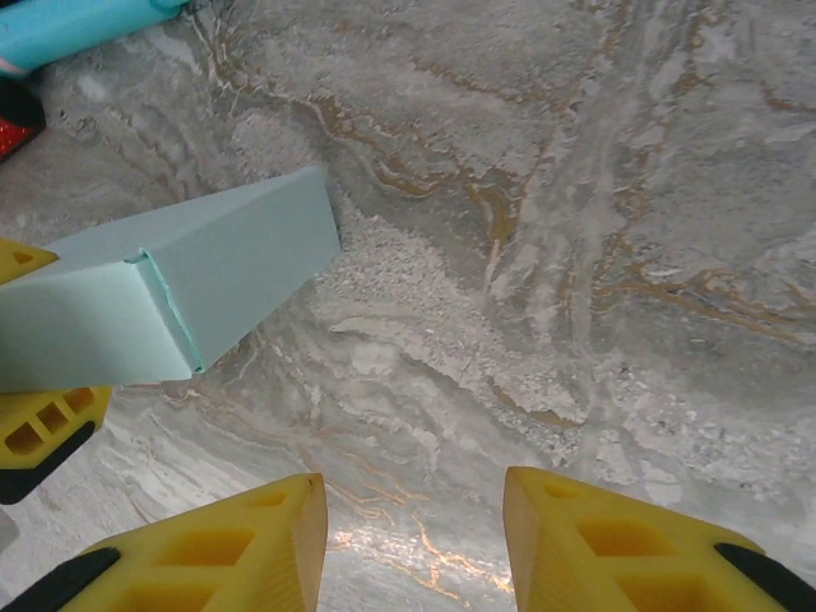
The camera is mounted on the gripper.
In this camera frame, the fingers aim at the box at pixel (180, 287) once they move up.
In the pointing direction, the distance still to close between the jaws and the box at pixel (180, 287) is seven centimetres.
